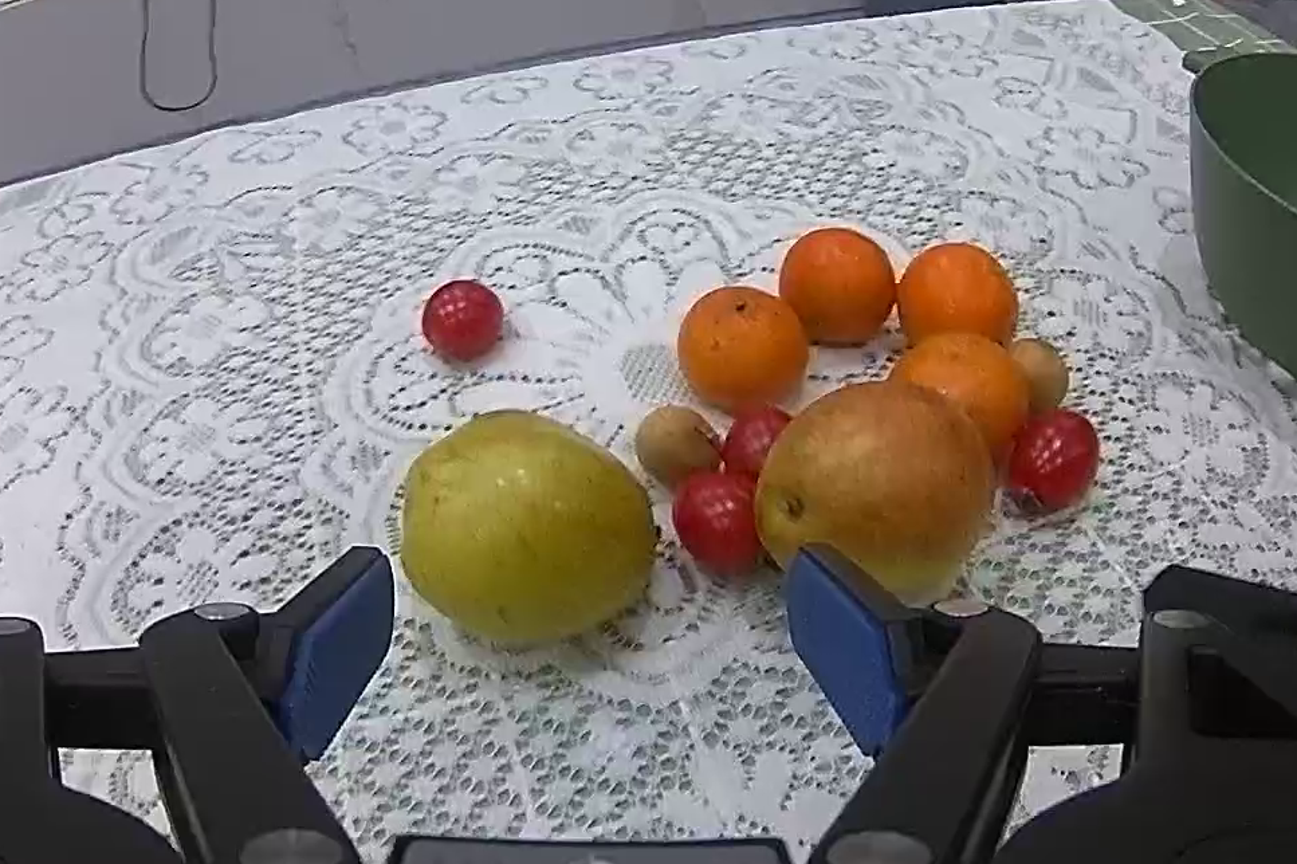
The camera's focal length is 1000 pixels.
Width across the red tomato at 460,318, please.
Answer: 3.1 centimetres
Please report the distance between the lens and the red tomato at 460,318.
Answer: 37.9 centimetres
